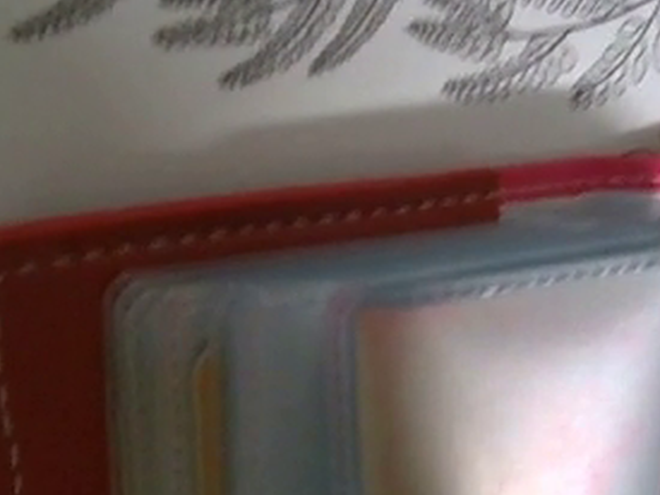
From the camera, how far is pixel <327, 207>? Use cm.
Roughly 9.6 cm from the viewpoint.
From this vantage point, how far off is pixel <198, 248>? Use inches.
Roughly 3.5 in from the viewpoint.
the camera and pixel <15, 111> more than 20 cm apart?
Nope.
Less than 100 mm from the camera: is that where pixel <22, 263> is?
Yep.
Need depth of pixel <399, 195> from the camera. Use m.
It's roughly 0.100 m from the lens.
